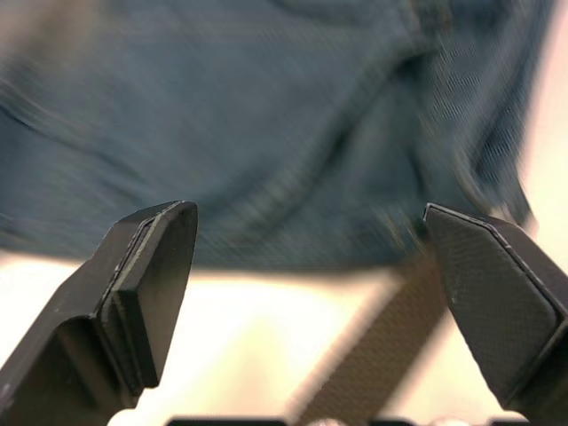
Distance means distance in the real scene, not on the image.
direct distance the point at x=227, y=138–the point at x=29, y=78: 14.6 cm.
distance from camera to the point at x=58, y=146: 20.7 cm.
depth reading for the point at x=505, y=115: 17.6 cm.
